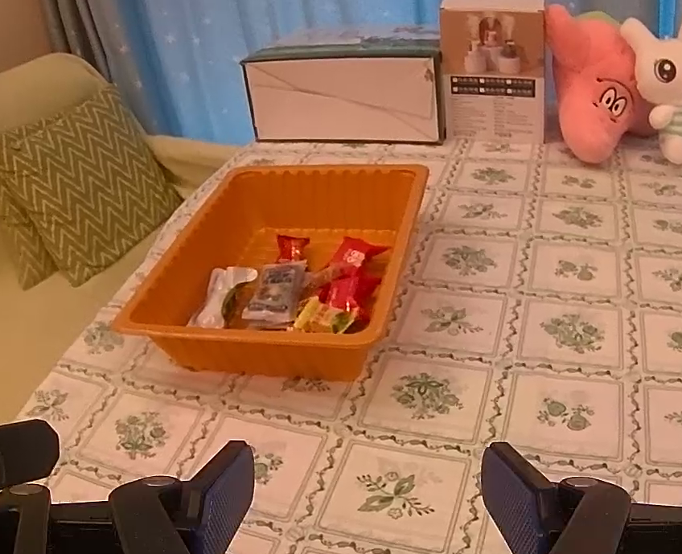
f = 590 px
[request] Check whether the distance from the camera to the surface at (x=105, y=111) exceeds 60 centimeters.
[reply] yes
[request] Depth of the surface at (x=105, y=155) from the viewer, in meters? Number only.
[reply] 1.339
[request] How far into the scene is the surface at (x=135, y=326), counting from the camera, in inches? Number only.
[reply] 17.5
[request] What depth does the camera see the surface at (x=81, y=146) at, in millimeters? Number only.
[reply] 1301
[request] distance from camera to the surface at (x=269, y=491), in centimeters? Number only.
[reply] 38.2
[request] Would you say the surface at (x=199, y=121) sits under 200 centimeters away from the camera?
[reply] yes
